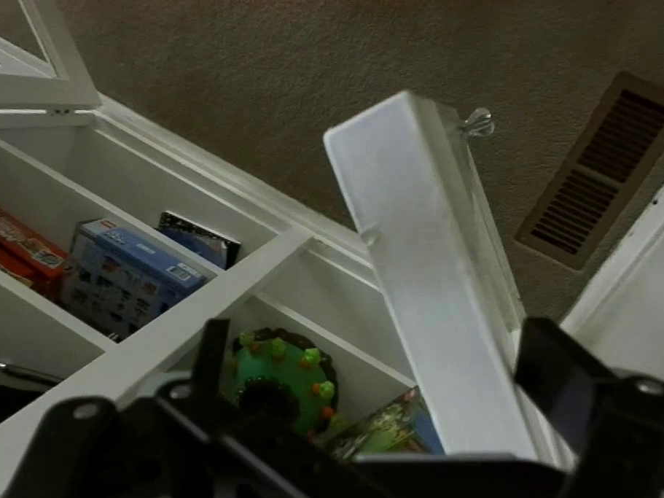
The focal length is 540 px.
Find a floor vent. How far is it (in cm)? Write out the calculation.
Location: (605, 170)
Opposite edges: (571, 147), (636, 192)
Span in the image = √((636 - 571)² + (192 - 147)²) = 79 px
Physical span ≈ 13.8 cm
Depth = focal length × physical span / span in the image = 540 × 13.8 / 79 = 94.3 cm
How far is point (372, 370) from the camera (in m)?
0.761
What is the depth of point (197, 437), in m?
0.100
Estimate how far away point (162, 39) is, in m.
1.139
